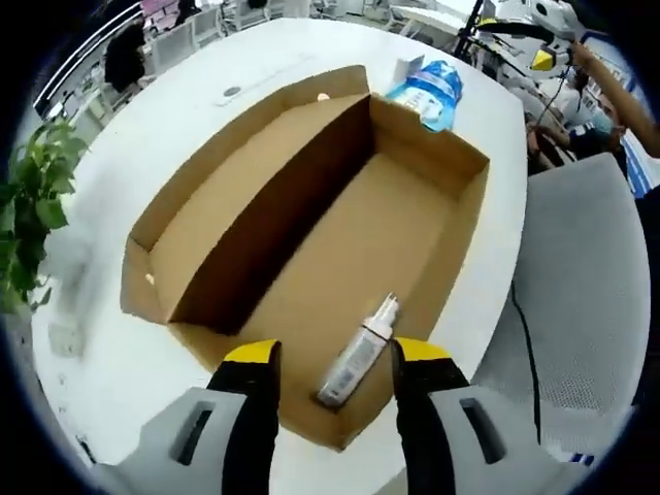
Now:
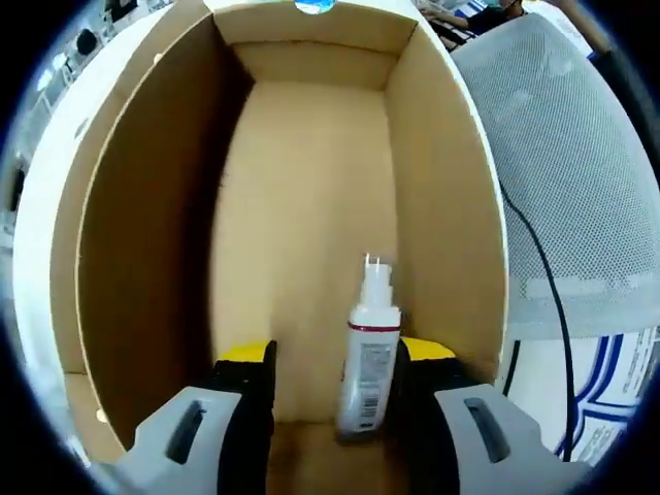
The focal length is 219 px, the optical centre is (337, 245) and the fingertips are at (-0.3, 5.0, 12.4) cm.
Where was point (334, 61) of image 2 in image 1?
[431, 167]
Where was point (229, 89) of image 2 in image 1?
[360, 148]
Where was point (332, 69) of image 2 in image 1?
[428, 171]
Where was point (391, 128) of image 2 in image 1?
[444, 229]
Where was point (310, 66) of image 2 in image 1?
[416, 162]
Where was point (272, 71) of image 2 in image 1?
[391, 152]
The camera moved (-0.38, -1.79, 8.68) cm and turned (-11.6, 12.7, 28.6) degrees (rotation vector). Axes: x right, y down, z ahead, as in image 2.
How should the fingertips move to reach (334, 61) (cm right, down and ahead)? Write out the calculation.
In image 1: (431, 167)
Lens distortion: too large to triangulate
Estimated depth ≈ 13.4 cm
Right of the camera ≈ -0.3 cm
Down from the camera ≈ -15.3 cm
From the fingertips = (right, down, depth) - fingertips = (-0.3, -15.3, 13.4) - (-0.3, 5.0, 12.4) = (0.0, -20.3, 1.0) cm
Would the fingertips close on that exact spot? no
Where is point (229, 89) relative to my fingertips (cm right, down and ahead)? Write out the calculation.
In image 1: (360, 148)
Lens distortion: too large to triangulate
Estimated depth ≈ 13.5 cm
Right of the camera ≈ -9.4 cm
Down from the camera ≈ -13.5 cm
From the fingertips = (right, down, depth) - fingertips = (-9.4, -13.5, 13.5) - (-0.3, 5.0, 12.4) = (-9.1, -18.5, 1.1) cm
Would the fingertips close on that exact spot? no
